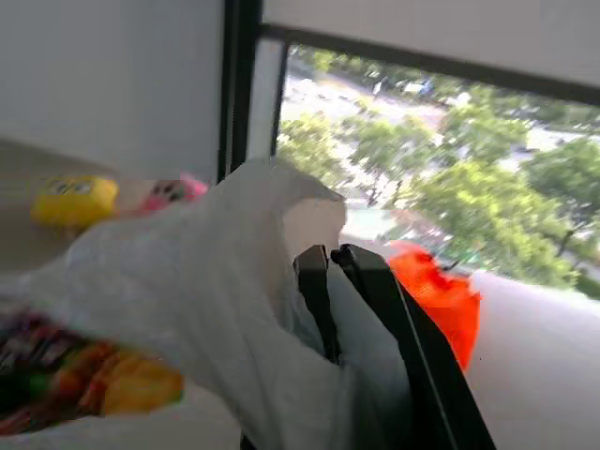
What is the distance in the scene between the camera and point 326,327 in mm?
70

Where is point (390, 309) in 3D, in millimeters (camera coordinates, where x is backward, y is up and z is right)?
(-69, -16, 18)

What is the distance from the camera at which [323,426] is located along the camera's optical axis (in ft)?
0.22

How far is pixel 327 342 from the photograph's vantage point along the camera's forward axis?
0.229 feet

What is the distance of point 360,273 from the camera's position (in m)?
0.08

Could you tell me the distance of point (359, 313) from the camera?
0.07 metres

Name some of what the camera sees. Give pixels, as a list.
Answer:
- yellow toy [73, 200]

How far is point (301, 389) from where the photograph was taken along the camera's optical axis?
0.07 metres

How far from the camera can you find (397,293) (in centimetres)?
7.2

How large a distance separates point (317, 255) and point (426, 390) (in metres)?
0.04

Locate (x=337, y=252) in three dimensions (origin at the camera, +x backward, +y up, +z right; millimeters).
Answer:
(-90, -7, 10)

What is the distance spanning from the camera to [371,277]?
74mm
